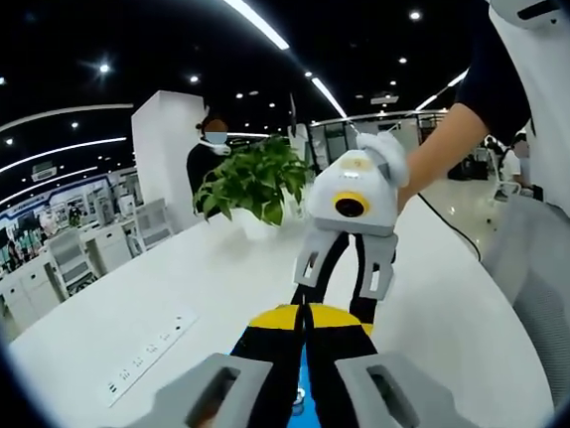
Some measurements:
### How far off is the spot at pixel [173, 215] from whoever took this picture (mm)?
2904

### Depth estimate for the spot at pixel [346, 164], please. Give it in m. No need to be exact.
0.15

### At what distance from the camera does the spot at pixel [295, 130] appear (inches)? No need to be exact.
82

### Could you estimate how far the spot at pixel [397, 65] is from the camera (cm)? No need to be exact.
308

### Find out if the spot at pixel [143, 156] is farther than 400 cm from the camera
No.

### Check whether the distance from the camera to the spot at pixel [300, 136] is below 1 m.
No.

